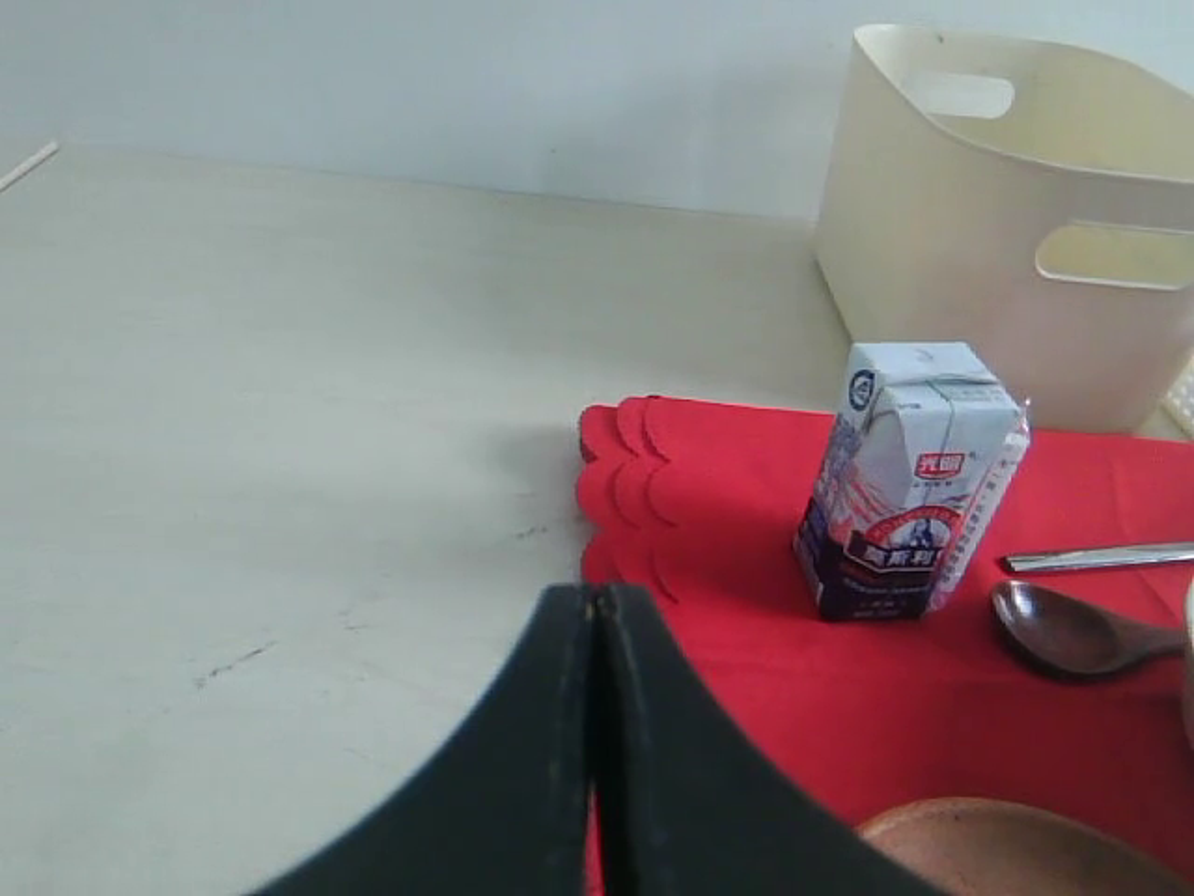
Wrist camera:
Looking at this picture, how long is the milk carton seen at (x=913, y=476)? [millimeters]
107
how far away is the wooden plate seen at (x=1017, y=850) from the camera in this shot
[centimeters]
27.7
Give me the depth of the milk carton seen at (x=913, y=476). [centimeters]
30.3
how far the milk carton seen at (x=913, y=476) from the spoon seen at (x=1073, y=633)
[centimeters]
11.1
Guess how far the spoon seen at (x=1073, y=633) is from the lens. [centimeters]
35.2
